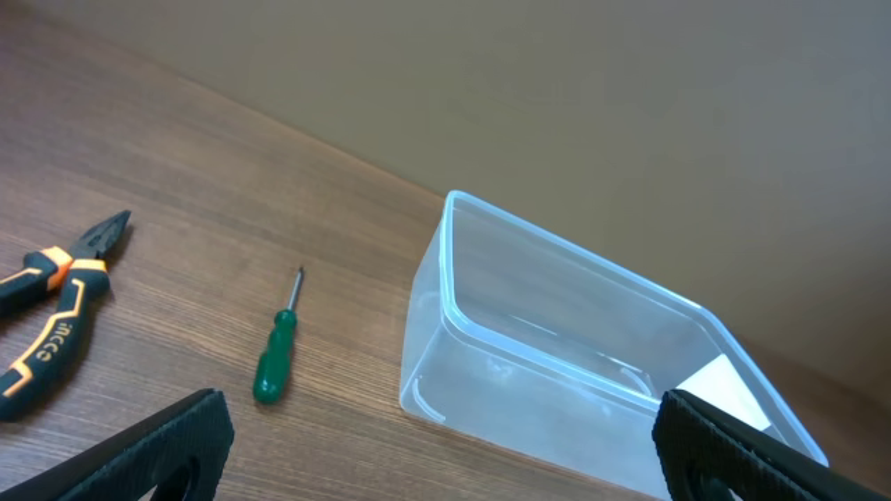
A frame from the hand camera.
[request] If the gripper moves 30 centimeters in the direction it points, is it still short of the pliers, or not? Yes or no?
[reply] no
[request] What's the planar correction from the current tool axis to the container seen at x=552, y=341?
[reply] right 10.3 centimeters, then down 20.3 centimeters
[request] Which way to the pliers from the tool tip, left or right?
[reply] left
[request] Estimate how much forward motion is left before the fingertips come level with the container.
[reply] approx. 29.1 centimeters
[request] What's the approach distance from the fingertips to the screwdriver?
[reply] approx. 14.1 centimeters
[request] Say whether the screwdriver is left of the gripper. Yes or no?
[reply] yes
